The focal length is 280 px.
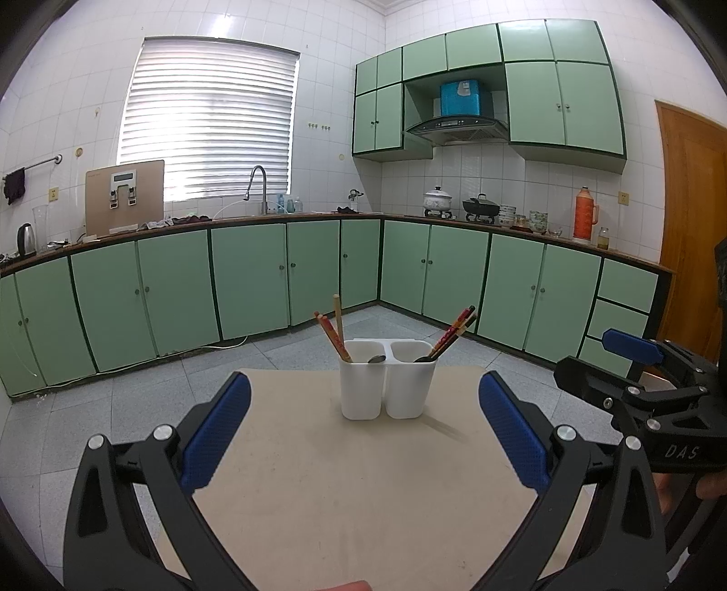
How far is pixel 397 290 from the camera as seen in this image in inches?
89.36

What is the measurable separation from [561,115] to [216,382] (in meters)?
2.455

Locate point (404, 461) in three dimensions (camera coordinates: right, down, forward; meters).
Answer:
(0.057, 0.234, 0.352)

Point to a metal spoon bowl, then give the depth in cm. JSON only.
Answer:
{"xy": [377, 358], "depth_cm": 39.2}

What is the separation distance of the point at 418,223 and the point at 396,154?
85.7cm

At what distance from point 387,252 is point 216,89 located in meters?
1.957

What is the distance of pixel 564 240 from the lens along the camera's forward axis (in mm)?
1261

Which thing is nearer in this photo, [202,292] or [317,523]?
[317,523]

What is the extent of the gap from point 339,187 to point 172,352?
1.998 m

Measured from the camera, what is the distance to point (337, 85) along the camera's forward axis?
6.934 feet

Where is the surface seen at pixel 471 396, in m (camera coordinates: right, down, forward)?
(0.208, 0.192, 0.496)

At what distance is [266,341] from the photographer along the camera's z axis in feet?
5.590

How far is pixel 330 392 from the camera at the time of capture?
1.659 ft

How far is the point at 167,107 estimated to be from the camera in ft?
4.096

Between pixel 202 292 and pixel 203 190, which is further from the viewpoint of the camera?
pixel 203 190

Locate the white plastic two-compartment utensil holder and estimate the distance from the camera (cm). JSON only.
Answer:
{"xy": [386, 380], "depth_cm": 42.2}

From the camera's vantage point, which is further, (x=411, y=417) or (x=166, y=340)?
(x=166, y=340)

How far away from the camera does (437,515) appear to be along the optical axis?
0.258 meters

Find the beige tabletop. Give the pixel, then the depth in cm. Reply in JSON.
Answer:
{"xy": [355, 491], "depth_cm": 29.9}

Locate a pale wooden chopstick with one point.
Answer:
(339,325)

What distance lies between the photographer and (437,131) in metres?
1.793
